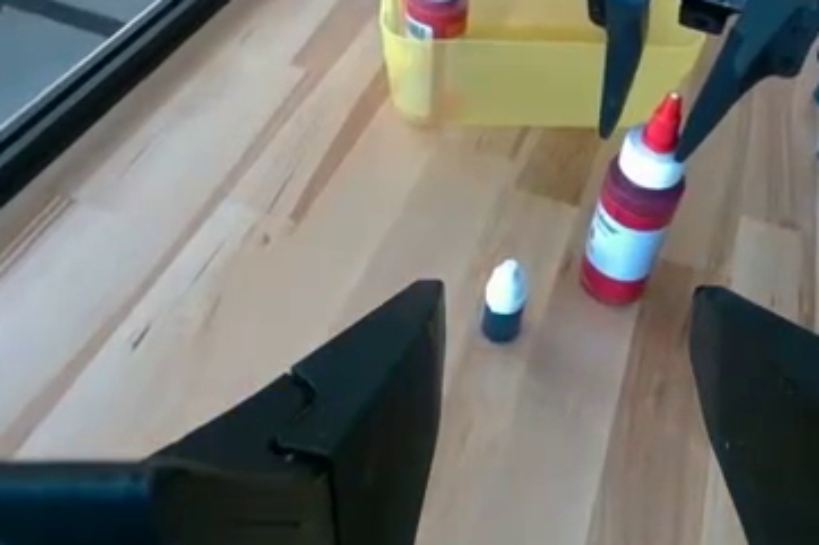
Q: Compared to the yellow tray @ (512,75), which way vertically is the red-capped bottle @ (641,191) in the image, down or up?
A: Down.
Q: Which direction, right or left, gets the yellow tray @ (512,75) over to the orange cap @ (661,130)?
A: Right.
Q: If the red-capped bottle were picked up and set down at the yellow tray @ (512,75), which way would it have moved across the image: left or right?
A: Left.
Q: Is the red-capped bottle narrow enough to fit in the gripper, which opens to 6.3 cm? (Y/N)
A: Y.
